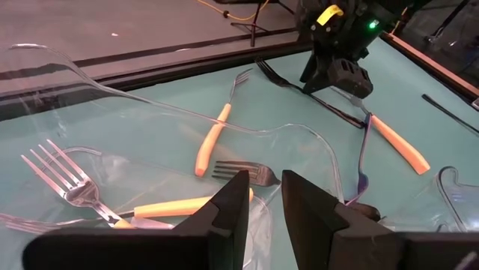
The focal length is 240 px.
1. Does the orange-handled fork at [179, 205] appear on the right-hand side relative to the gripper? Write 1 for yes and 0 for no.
0
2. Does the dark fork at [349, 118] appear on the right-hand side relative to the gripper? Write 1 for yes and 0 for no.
1
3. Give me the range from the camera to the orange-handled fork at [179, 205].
22 centimeters
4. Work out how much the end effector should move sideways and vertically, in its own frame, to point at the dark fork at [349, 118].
right: 16 centimeters, down: 5 centimeters
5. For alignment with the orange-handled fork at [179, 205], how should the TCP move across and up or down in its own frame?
left: 7 centimeters, down: 8 centimeters
